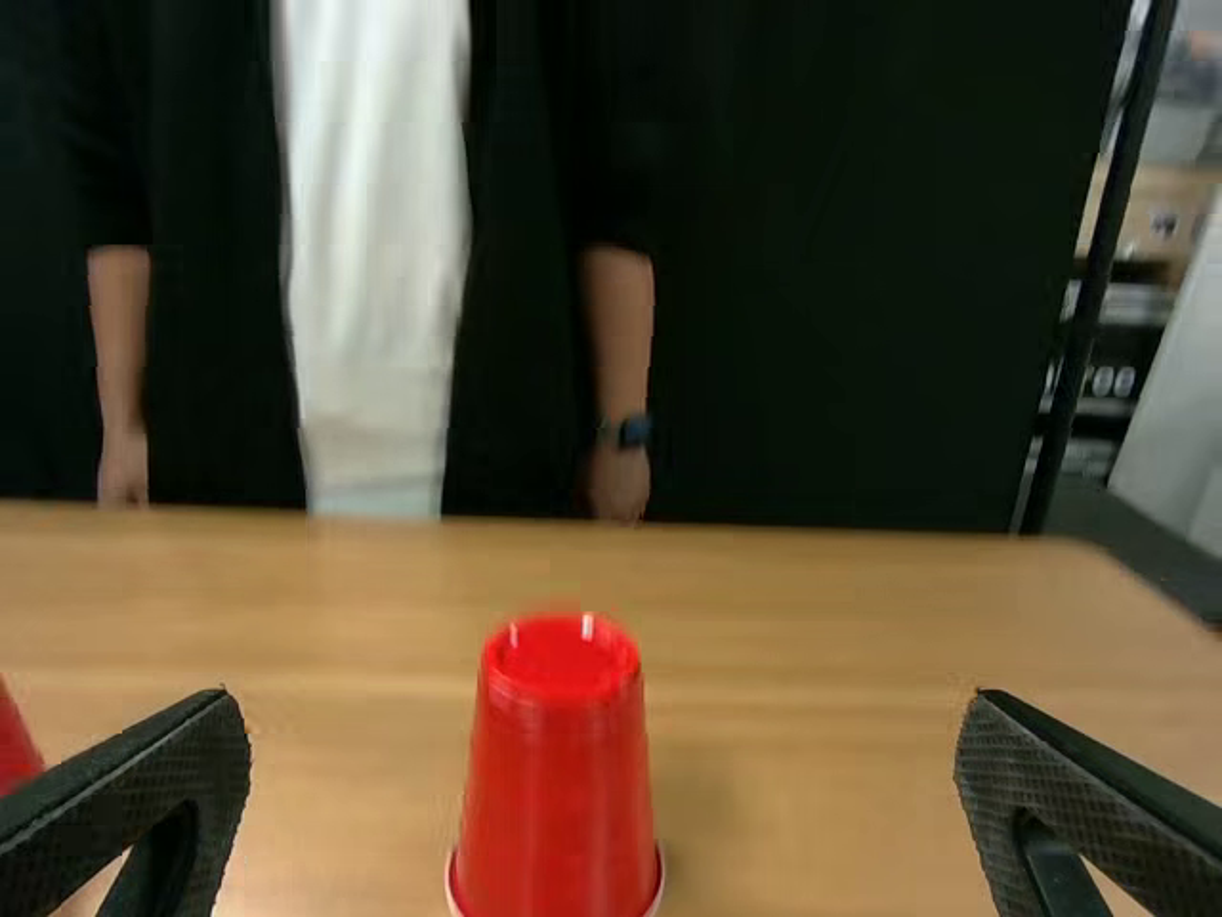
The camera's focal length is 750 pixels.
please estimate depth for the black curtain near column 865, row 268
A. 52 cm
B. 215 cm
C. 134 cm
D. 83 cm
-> D
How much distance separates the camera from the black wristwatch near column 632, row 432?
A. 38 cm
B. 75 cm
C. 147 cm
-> B
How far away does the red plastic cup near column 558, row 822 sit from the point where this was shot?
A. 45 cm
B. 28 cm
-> B
